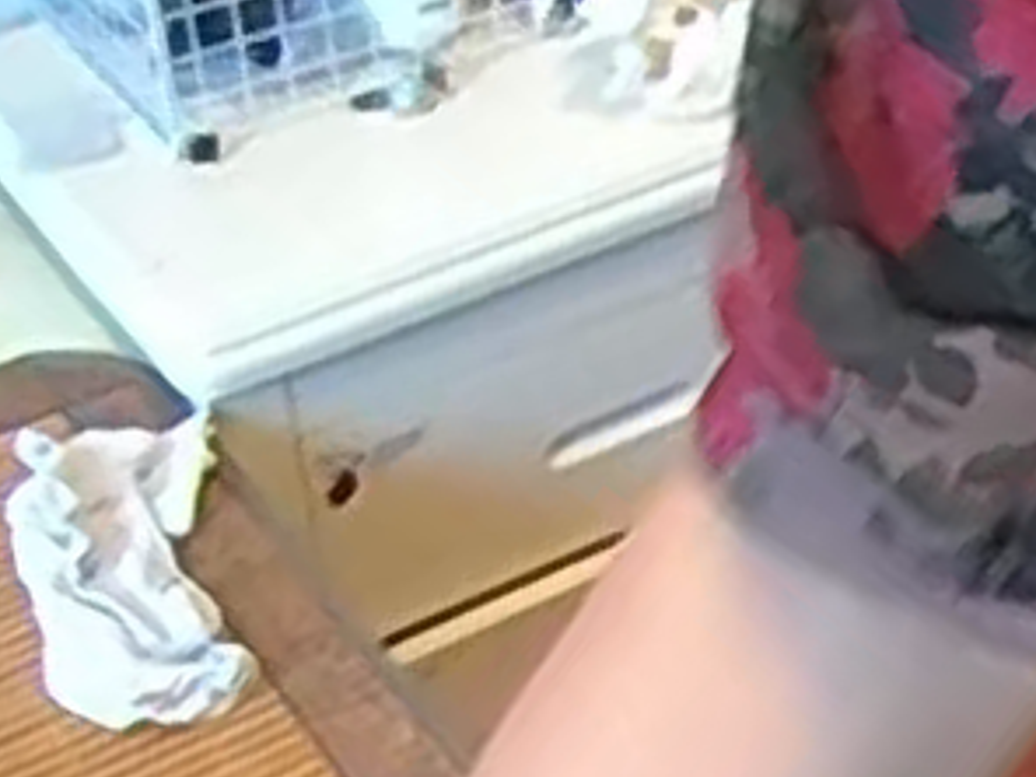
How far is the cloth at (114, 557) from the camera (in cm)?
98.0
